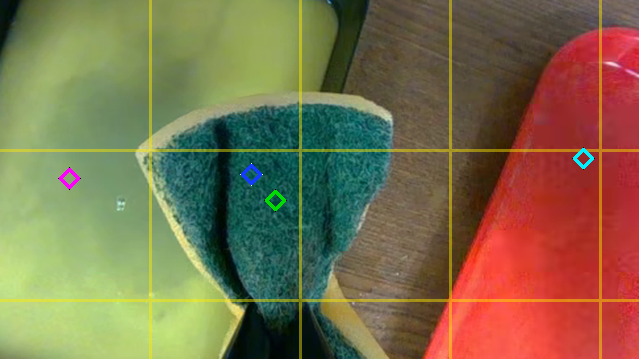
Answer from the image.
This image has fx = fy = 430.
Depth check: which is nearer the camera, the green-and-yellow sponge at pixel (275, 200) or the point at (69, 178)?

the green-and-yellow sponge at pixel (275, 200)

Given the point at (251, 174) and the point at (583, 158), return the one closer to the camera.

the point at (251, 174)

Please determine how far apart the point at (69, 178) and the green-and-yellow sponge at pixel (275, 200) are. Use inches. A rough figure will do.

7 in

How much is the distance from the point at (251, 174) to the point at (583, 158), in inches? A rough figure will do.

9 in

